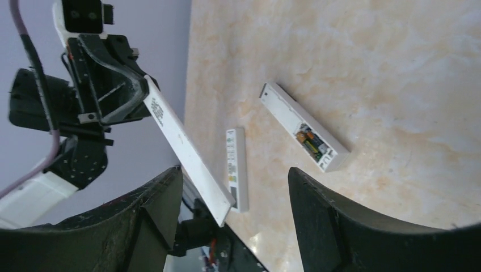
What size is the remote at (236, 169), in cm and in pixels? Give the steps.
Actual size ≈ 14.7 cm
Opposite edges: (234, 128), (239, 212)
Size in the image = √((239 − 234)² + (212 − 128)²) = 84 px
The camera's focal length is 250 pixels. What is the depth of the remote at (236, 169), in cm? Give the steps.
Depth = focal length × actual size ÷ size in the image = 250 × 14.7 ÷ 84 = 43.8 cm
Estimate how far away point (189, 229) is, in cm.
51.7
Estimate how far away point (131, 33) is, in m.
0.651
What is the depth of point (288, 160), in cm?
34.3
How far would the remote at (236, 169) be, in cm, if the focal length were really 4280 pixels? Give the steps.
Depth = focal length × actual size ÷ size in the image = 4280 × 14.7 ÷ 84 = 749.0 cm
